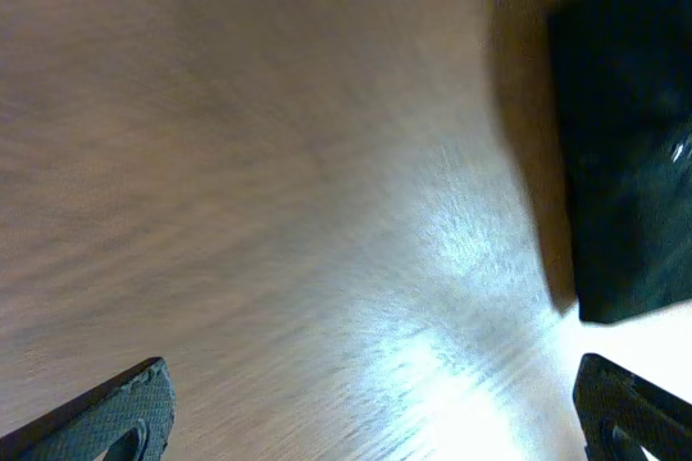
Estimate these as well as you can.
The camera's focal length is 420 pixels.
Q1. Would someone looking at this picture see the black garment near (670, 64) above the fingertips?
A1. yes

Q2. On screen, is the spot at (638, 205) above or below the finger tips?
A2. above

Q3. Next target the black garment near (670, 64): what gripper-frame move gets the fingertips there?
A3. 6.1 in to the right, 2.2 in up, 6.4 in forward

